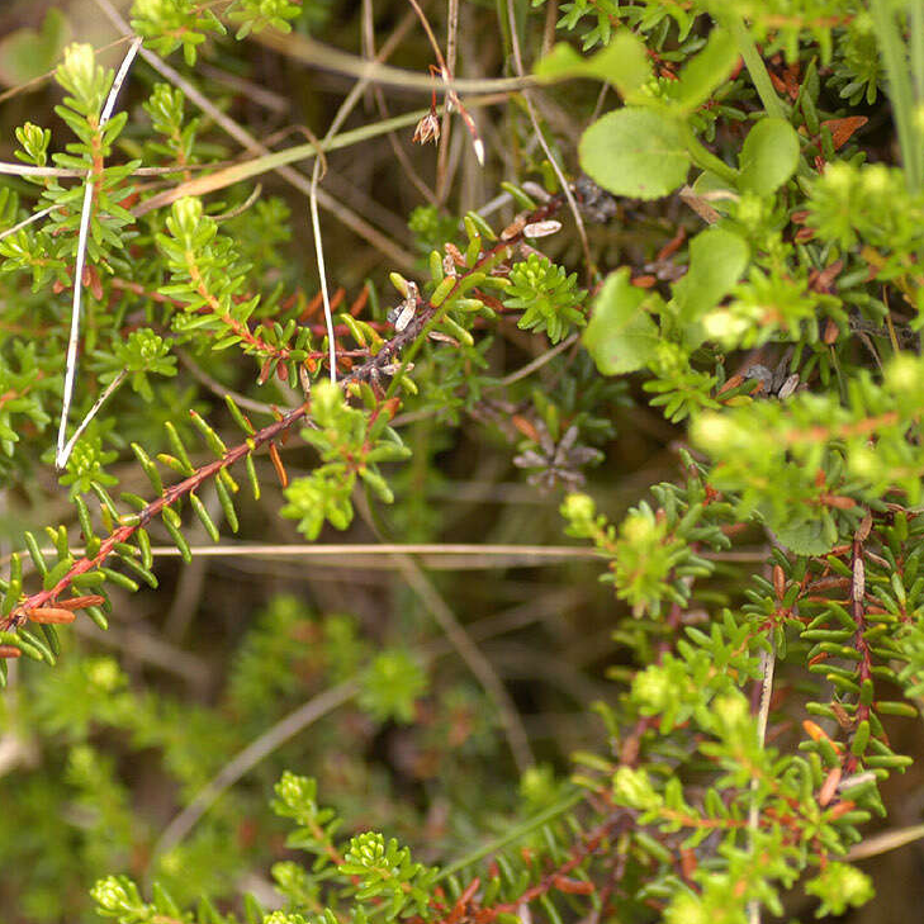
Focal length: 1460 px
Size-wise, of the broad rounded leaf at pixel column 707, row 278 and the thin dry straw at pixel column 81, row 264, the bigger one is the thin dry straw.
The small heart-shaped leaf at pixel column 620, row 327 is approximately 0.9 cm in width.
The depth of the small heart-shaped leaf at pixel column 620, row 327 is 18.4 cm.
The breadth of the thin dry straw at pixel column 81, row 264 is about 0.1 cm.
